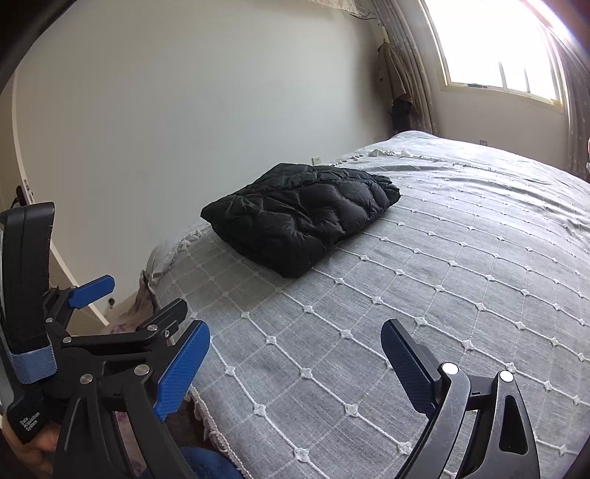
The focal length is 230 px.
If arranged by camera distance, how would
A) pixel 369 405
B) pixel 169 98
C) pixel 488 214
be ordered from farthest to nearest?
1. pixel 169 98
2. pixel 488 214
3. pixel 369 405

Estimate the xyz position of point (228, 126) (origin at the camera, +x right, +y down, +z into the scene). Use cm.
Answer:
(-42.6, -82.3, 121.0)

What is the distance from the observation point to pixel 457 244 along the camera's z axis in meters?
0.326

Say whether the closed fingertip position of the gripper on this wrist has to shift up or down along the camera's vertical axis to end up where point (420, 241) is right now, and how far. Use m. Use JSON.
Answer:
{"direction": "up", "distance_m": 0.066}

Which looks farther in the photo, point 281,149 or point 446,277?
point 281,149

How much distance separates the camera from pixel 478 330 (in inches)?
7.68

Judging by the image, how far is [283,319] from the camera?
300 mm

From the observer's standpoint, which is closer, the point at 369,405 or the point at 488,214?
the point at 369,405

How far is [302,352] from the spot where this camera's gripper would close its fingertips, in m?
0.143

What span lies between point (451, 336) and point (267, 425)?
8.77 inches

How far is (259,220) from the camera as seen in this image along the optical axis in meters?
0.388

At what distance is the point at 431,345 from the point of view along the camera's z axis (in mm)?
207

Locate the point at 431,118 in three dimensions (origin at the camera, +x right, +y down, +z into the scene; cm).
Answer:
(136.8, -140.9, 167.4)

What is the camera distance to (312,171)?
488 mm

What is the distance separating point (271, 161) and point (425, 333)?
1.514 m

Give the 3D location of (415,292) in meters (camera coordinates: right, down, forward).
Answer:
(0.163, 0.048, 0.276)

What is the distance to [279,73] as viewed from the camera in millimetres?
1186

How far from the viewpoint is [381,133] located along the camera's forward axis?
1936 millimetres

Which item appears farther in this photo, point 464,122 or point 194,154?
point 464,122

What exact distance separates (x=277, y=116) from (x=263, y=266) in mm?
1373

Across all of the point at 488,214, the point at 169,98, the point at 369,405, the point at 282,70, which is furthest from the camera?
the point at 282,70

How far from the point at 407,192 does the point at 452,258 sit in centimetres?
26.5

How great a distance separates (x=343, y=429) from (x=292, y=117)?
1715 mm

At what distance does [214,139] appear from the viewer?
1.197m

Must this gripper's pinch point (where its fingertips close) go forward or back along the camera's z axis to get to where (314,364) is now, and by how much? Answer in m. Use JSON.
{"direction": "forward", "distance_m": 0.105}

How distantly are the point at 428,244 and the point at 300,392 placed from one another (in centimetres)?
31.3

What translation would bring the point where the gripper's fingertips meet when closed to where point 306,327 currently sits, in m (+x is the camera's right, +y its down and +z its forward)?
(0.012, 0.052, 0.151)
